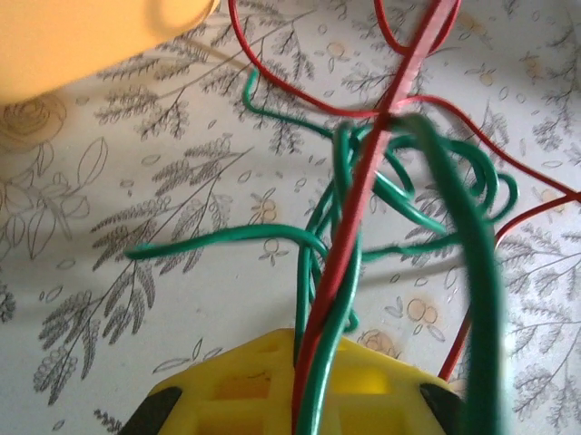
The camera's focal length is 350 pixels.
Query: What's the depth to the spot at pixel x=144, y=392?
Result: about 11.2 cm
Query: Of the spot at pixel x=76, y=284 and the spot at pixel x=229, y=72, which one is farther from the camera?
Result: the spot at pixel x=229, y=72
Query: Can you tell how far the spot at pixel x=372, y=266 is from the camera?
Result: about 14.4 cm
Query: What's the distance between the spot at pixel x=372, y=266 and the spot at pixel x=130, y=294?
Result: about 9.1 cm
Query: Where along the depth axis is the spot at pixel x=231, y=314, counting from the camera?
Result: about 12.6 cm
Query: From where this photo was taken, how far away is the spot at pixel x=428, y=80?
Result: about 18.6 cm
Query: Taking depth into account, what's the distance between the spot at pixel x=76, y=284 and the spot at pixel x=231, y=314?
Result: about 5.3 cm
